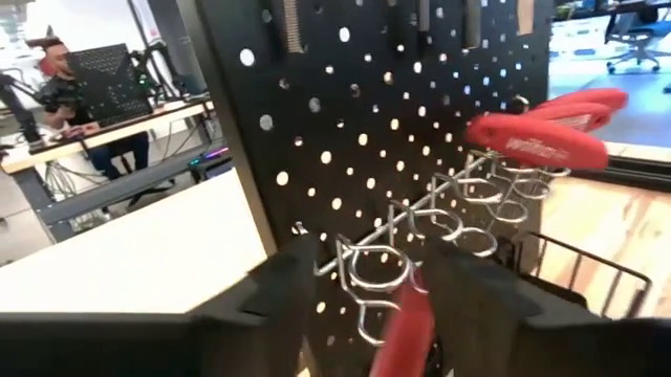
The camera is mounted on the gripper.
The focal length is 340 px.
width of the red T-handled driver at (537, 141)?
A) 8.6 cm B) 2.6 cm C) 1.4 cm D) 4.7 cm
B) 2.6 cm

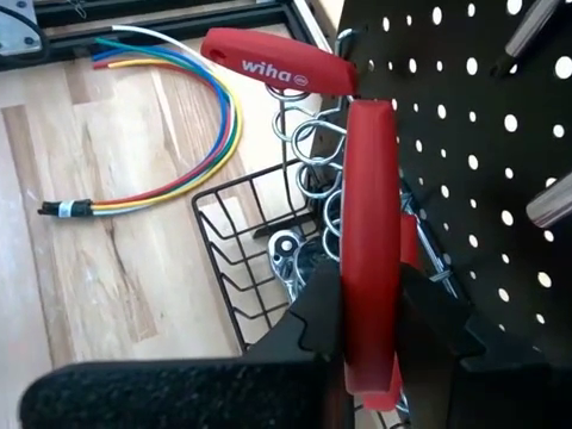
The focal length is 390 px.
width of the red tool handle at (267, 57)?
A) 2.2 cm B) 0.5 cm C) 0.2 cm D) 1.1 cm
A) 2.2 cm

